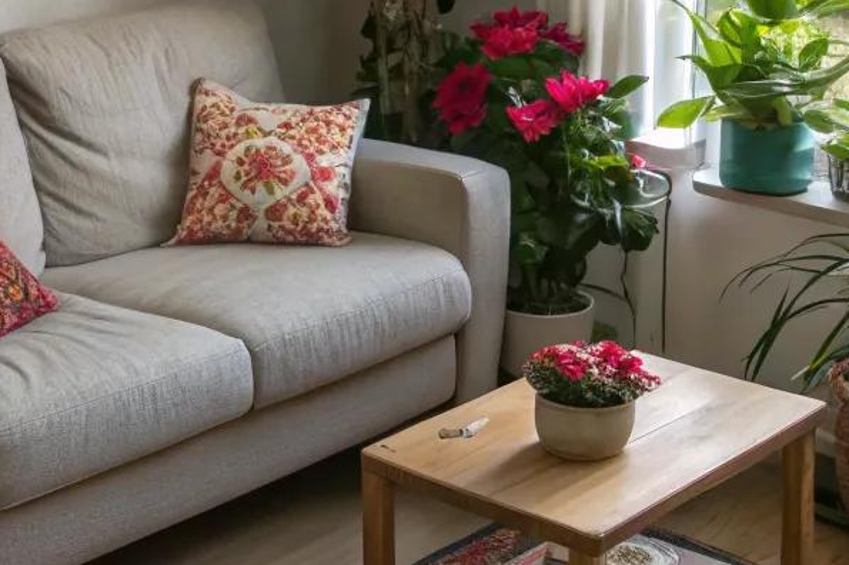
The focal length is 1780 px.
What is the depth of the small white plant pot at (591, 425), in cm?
266.6
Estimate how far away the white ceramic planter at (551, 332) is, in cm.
390.6
